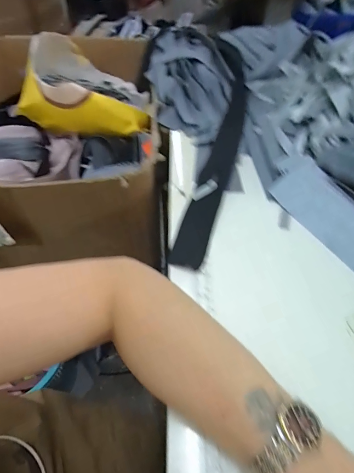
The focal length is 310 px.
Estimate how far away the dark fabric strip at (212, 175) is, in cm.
41.9
